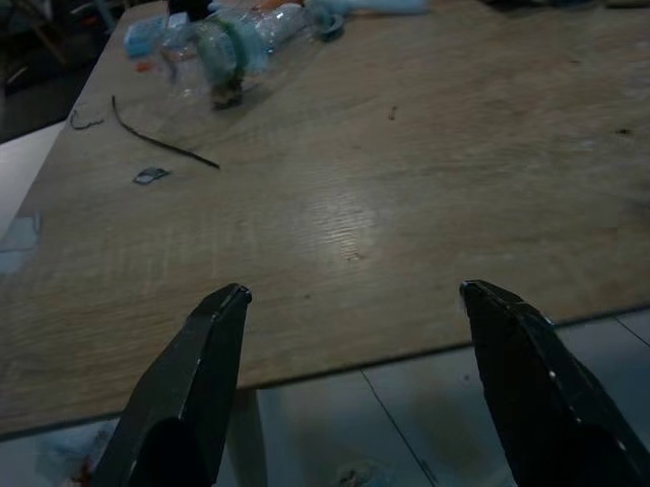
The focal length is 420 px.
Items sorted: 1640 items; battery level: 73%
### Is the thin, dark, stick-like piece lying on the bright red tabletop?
No, the tabletop it's lying on is a brownish wood color, not bright red.

### What is the distance between the camera and the surface at (537, 384)?
7.4 cm

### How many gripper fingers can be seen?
Two

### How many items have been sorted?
1640 items

### Does the camera see the small scrap @ (150, 175) from a shorter distance than the surface at (200, 273)? Write 1 for yes and 0 for no.
0

### Is the surface at (539, 47) farther from the camera than the surface at (527, 149)? Write 1 for yes and 0 for no.
1

### how far is it the small scrap @ (150, 175) to the surface at (527, 149)
30.5 cm

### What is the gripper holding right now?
Nothing, it's empty

